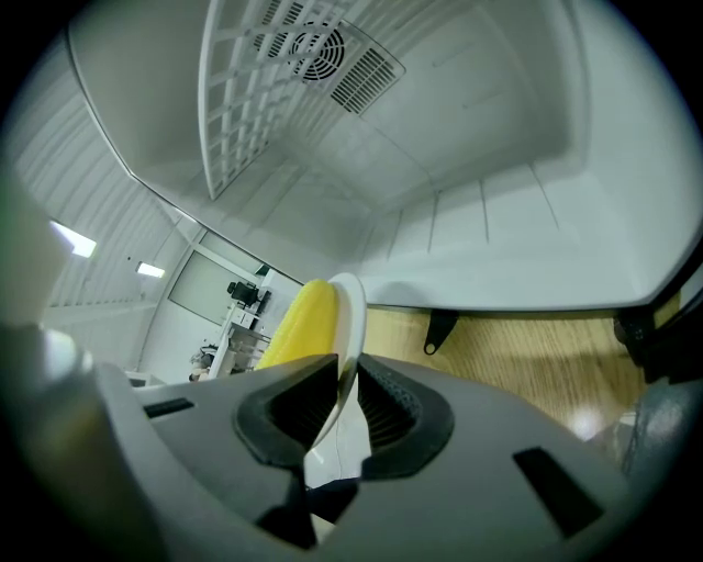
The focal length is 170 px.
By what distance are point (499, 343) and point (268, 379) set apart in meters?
0.192

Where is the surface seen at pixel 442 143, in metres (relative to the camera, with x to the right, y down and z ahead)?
(0.125, -0.184, 0.172)

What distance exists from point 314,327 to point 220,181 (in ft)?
0.757

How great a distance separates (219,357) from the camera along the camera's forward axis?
1.419m

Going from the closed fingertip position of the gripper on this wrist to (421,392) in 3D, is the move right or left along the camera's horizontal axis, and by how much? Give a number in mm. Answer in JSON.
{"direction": "right", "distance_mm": 38}

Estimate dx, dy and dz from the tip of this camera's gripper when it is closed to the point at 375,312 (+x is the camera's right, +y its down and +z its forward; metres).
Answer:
(0.049, 0.007, 0.173)

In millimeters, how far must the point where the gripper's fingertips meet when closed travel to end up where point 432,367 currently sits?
124

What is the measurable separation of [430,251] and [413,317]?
0.094 m

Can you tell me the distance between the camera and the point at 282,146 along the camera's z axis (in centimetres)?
24.8

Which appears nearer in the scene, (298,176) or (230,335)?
(298,176)

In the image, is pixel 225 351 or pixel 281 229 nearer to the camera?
pixel 281 229

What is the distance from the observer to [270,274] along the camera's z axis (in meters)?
2.525

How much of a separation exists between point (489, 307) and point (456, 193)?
0.153 m

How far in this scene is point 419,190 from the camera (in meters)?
0.241

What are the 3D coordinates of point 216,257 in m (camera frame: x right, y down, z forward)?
(-3.893, -0.586, 4.050)

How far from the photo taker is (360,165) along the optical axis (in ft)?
0.840

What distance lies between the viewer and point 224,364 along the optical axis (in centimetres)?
142.5

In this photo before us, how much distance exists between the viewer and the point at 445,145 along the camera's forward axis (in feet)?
0.565

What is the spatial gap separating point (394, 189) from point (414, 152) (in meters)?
0.079

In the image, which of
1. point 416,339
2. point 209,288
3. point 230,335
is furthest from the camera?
point 209,288

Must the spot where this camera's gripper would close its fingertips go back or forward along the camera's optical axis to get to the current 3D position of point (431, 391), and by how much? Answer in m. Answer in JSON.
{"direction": "back", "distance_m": 0.046}

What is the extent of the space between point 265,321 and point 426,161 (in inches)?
176.13

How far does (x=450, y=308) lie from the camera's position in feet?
0.449

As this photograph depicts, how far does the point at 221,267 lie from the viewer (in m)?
4.128

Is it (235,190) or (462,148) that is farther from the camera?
(235,190)

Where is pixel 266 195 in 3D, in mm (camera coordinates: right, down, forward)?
(-136, -132, 236)

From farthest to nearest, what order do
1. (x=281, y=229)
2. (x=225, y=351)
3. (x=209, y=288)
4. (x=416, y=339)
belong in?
(x=209, y=288), (x=225, y=351), (x=281, y=229), (x=416, y=339)
